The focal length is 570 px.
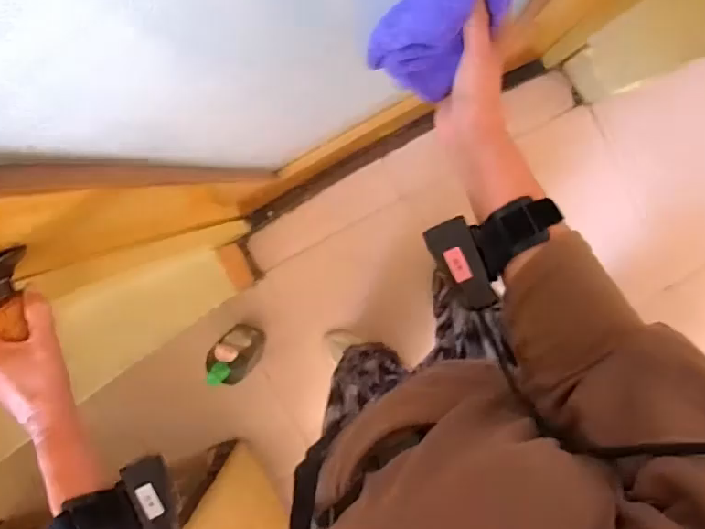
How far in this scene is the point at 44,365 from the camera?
0.357 m

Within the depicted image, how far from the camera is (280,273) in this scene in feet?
4.329

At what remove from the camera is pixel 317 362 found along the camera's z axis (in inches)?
50.62

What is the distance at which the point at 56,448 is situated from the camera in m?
0.351

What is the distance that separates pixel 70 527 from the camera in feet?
1.091

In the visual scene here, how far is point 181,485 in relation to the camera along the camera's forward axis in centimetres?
113.4

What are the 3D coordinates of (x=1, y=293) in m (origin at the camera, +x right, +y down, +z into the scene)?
(-0.271, 0.017, 0.375)

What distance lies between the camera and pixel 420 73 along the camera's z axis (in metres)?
0.442

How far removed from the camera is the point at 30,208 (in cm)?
33.3

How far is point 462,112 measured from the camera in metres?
0.405
